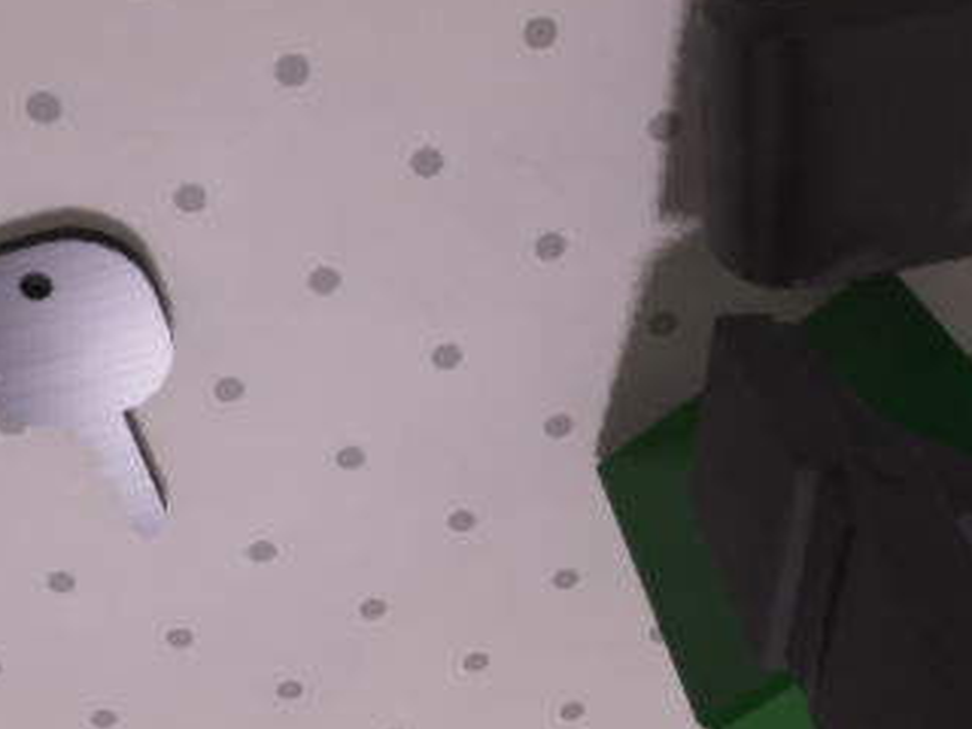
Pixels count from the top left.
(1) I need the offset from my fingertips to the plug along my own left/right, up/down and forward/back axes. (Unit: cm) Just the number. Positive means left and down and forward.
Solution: [-6.0, -3.5, +1.0]
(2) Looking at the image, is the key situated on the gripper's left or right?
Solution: left
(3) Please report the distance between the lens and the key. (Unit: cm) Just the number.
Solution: 16.3
